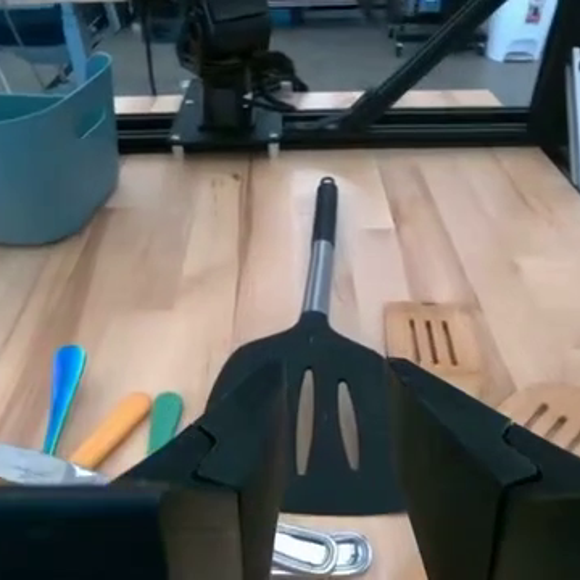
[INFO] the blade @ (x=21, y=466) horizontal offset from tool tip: left by 15 centimetres
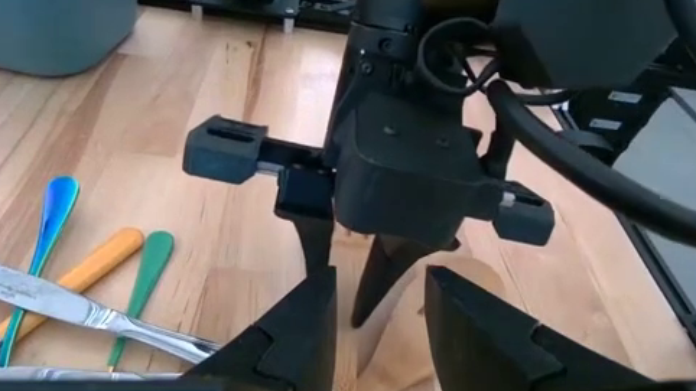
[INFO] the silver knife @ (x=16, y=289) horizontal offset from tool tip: left by 19 centimetres
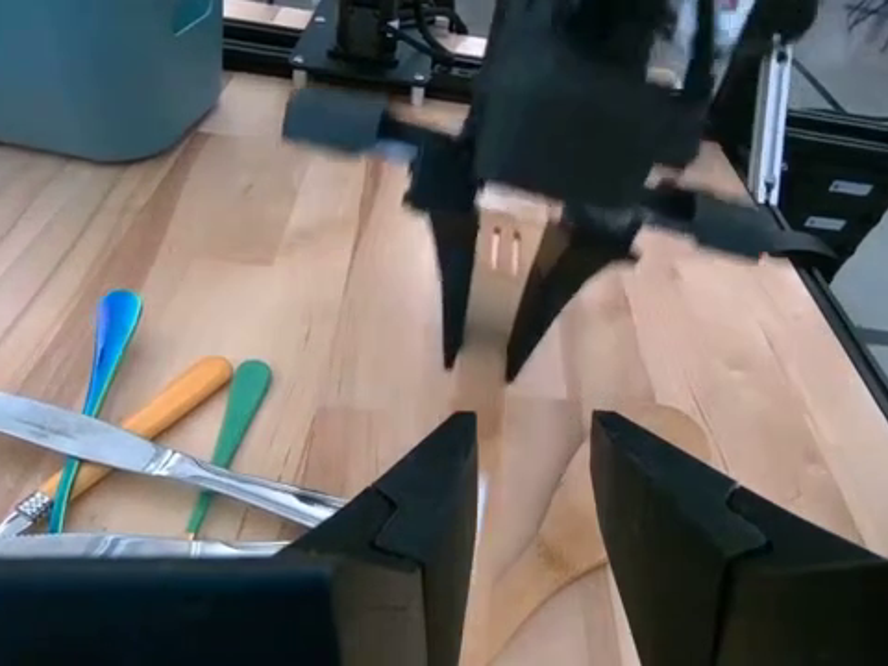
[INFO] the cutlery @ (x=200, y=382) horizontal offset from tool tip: left by 15 centimetres
